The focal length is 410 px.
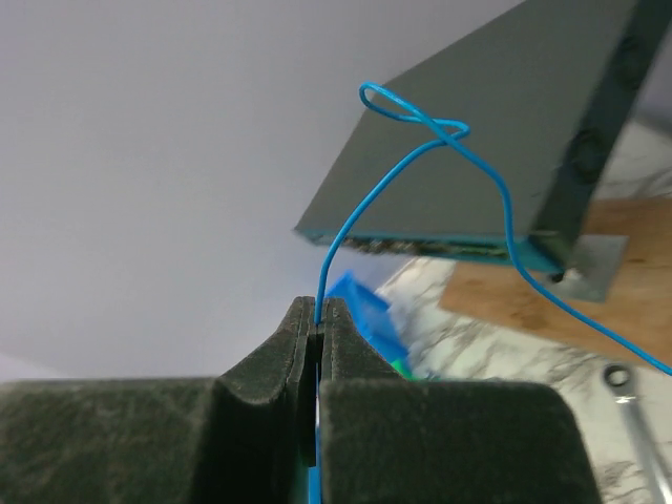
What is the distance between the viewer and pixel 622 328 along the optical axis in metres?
0.483

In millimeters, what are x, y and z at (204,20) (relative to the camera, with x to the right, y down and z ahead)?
(-199, -346, 604)

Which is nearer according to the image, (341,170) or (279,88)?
(341,170)

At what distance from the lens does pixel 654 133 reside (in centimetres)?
59.1

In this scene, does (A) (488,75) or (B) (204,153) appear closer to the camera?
(A) (488,75)

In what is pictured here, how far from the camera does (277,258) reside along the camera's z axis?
33.89 inches

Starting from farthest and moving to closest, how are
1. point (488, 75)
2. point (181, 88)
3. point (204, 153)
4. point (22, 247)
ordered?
point (22, 247) > point (204, 153) > point (181, 88) > point (488, 75)

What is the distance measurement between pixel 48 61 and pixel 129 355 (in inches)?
25.49

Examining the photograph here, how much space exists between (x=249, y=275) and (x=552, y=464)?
0.874 m

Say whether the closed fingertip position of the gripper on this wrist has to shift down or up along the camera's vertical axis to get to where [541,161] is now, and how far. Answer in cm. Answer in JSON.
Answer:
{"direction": "up", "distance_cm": 8.1}

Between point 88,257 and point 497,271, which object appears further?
point 88,257

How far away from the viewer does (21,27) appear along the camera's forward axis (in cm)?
57.2

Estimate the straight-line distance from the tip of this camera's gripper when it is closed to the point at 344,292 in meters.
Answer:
0.705

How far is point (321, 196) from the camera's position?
61.8 centimetres

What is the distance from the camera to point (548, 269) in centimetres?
26.4

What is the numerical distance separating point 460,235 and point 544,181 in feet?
0.227

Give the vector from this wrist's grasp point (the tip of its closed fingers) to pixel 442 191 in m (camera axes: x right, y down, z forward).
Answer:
(0.096, -0.074, 0.208)

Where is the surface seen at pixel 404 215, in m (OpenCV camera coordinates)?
(0.062, -0.036, 0.388)

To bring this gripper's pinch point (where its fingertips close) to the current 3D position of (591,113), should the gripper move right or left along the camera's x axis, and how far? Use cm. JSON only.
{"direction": "right", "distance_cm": 17.0}

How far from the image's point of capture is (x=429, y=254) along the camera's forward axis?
0.376 metres

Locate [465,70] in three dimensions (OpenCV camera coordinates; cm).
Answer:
(13.9, -20.2, 45.0)

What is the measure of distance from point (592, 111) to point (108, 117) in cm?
67.8

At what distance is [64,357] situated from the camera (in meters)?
0.947

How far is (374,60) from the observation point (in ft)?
2.167

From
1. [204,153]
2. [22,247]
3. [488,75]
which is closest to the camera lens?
[488,75]

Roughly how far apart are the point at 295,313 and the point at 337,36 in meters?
0.624

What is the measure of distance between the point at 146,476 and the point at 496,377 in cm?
63.1
